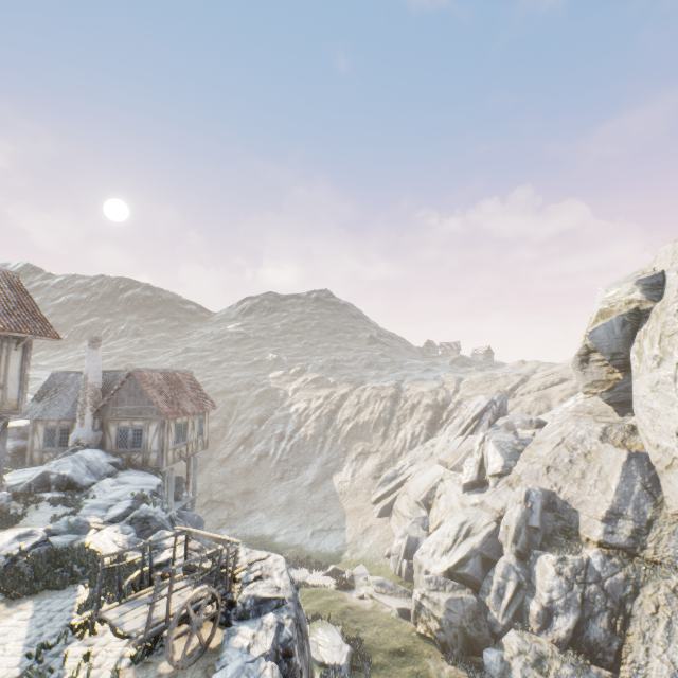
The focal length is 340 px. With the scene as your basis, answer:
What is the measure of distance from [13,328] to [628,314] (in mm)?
30971

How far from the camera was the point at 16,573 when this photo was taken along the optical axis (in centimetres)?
861

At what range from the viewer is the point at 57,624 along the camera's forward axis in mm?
7184

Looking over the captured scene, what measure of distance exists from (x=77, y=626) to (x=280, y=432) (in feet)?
143

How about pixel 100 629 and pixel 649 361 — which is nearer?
pixel 100 629

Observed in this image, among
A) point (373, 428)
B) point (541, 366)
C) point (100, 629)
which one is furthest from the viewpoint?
point (541, 366)

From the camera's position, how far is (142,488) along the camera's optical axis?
15.7 meters

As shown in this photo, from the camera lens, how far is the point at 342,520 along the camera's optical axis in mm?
33188

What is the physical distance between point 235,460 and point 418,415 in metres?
26.1

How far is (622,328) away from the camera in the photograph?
21.0 m

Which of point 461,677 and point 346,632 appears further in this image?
point 346,632

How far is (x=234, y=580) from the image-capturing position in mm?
8180

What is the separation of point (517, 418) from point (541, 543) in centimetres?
1288

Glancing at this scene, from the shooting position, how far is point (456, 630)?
17.0 meters

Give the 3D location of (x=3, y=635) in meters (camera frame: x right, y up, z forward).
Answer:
(-6.82, -6.03, 6.90)

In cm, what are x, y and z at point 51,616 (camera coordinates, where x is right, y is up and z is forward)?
(-632, -609, 745)

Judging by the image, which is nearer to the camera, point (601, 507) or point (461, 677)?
point (461, 677)

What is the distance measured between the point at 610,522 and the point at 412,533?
47.0 ft

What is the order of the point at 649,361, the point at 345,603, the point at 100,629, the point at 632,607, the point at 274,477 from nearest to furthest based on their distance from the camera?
1. the point at 100,629
2. the point at 632,607
3. the point at 649,361
4. the point at 345,603
5. the point at 274,477

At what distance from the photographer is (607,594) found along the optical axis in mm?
15398

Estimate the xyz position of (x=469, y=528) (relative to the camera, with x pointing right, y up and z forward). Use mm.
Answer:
(8810, -12734, 22828)

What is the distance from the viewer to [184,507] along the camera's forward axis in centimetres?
2336

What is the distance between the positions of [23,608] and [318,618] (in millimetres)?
15460
